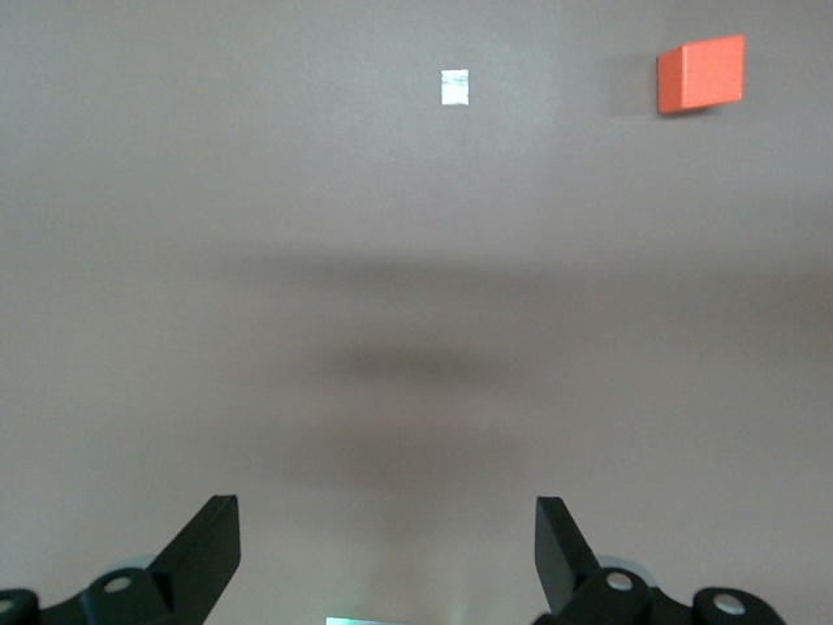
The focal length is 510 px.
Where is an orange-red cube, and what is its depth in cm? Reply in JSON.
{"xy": [700, 74], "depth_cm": 41.3}
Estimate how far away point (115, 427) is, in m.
0.58
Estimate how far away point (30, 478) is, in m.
0.60
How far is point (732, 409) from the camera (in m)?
0.55
